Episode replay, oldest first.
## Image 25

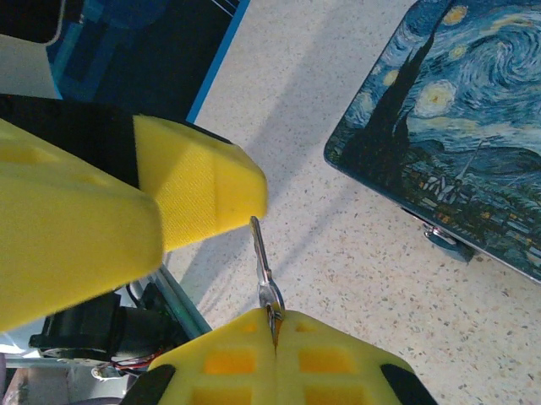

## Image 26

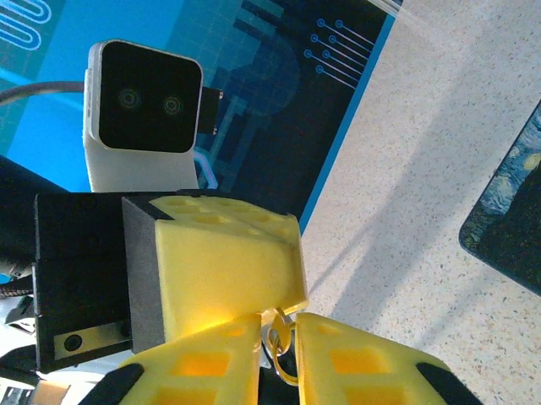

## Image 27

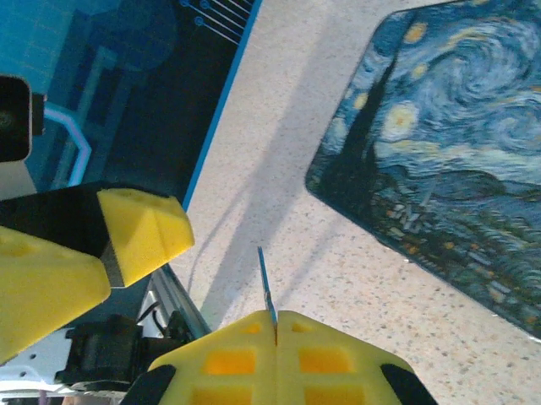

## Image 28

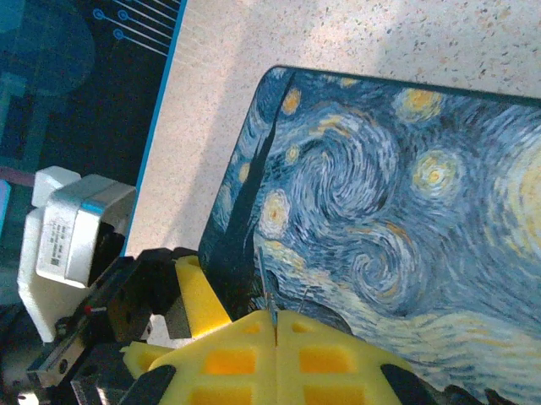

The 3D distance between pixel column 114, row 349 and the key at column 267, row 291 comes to 7.1 cm.
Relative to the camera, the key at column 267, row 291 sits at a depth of 14.9 cm.
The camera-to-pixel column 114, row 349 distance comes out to 14.2 cm.
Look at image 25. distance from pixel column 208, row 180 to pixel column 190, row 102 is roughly 66.3 cm
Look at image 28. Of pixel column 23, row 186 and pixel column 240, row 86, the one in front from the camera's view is pixel column 240, row 86.
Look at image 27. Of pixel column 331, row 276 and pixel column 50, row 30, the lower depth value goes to pixel column 331, row 276.
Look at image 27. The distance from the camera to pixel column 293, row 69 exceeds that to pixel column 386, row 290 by 22.5 cm.
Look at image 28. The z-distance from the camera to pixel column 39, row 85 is 58.2 cm.
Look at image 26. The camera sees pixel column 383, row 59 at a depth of 66.7 cm.
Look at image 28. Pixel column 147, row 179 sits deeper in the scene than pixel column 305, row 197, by 47.0 cm.
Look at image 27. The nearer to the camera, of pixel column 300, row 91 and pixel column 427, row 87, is pixel column 427, row 87.
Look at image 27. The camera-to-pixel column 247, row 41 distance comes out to 67.4 cm.
